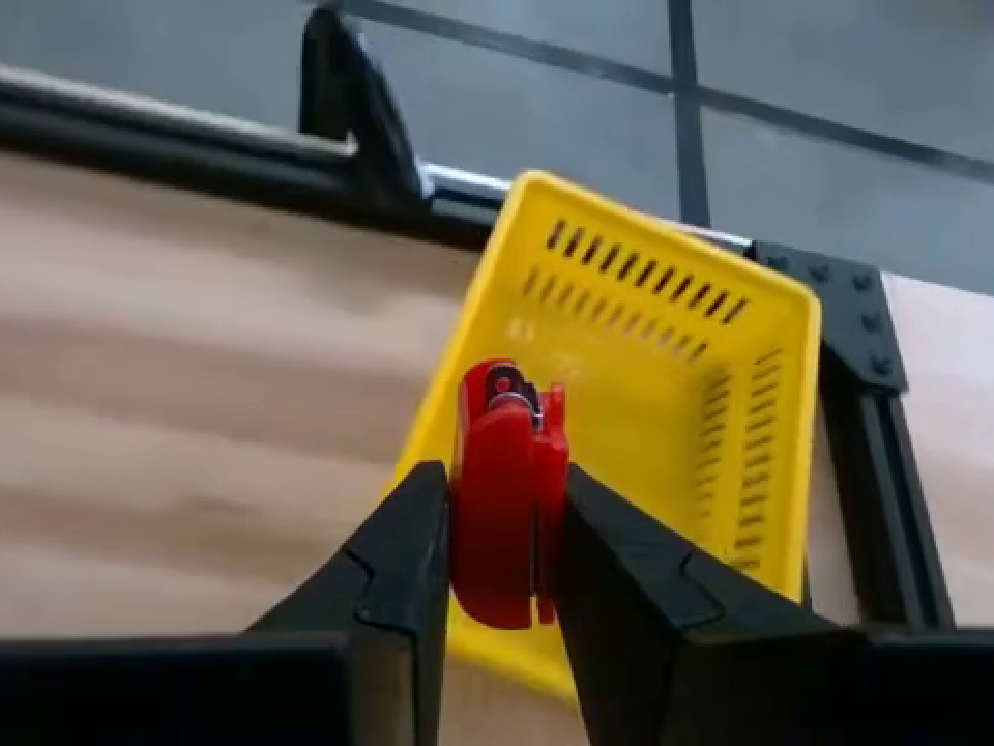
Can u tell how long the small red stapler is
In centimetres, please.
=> 4.0 cm
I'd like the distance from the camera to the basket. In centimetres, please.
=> 26.6 cm
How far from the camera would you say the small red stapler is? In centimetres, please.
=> 9.3 cm
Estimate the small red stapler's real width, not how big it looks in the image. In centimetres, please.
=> 1.6 cm
